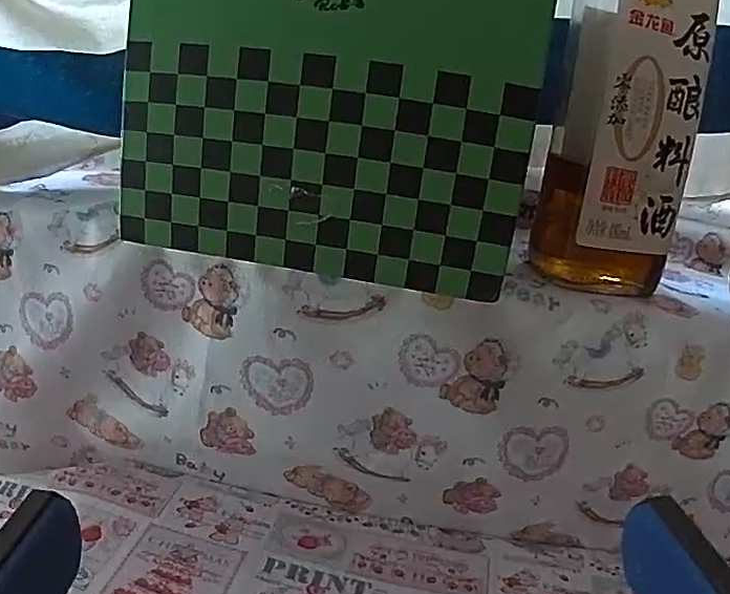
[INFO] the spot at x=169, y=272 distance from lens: 12.1 inches
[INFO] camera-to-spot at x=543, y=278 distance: 12.1 inches
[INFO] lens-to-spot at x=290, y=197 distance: 10.4 inches
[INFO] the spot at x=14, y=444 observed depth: 13.6 inches
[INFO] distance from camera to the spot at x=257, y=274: 11.8 inches
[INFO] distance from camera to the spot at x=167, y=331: 12.6 inches
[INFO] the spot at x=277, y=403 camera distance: 12.5 inches
